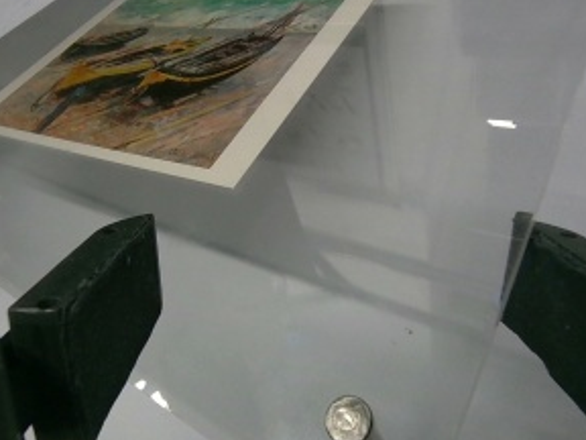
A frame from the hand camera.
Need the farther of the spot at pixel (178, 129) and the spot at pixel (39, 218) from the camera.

the spot at pixel (39, 218)

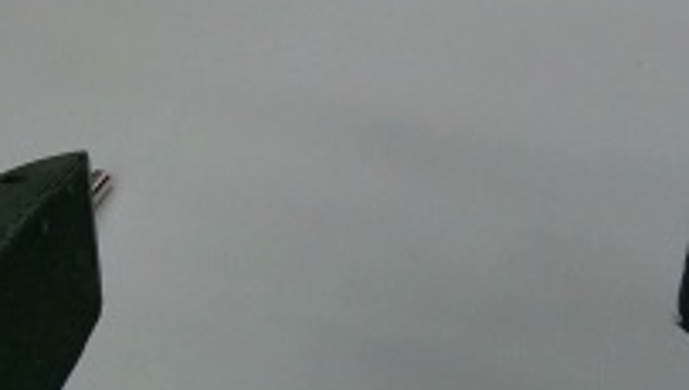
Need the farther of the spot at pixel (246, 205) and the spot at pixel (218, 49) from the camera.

the spot at pixel (218, 49)

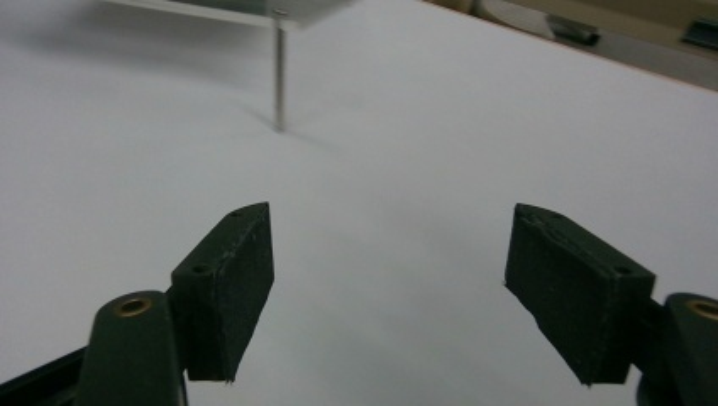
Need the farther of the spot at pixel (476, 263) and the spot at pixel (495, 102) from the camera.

the spot at pixel (495, 102)

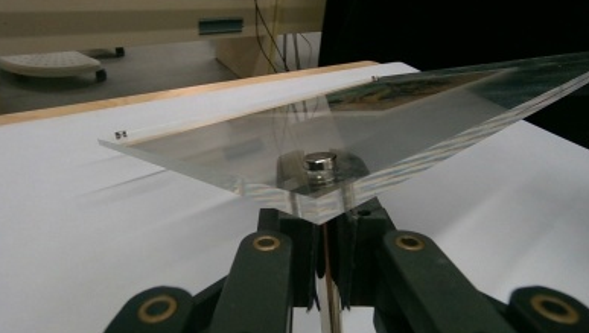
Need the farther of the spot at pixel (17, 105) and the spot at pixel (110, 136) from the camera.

the spot at pixel (17, 105)

